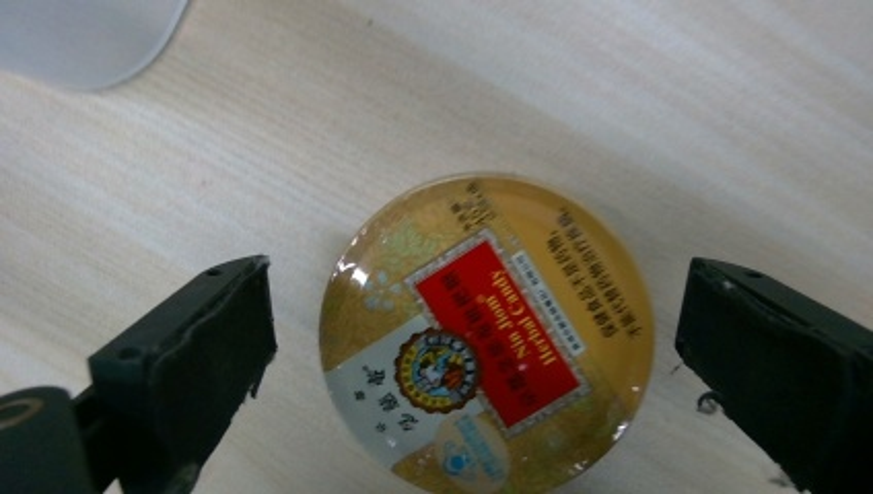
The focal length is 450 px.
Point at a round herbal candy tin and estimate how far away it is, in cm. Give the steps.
Pixel: (486, 313)
Edge pixels: (322, 333), (651, 333)
Span in pixels = 651 − 322 = 329 px
Actual span ≈ 7.0 cm
Depth = focal length × actual span ÷ span in pixels = 450 × 7.0 ÷ 329 = 9.6 cm
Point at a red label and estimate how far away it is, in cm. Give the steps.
Pixel: (470, 293)
Edge pixels: (450, 261), (544, 406)
Span in pixels = √((544 − 450)² + (406 − 261)²) = 173 px
Actual span ≈ 3.7 cm
Depth = focal length × actual span ÷ span in pixels = 450 × 3.7 ÷ 173 = 9.6 cm
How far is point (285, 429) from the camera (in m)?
0.122
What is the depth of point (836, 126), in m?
0.110
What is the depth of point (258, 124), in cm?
11.6
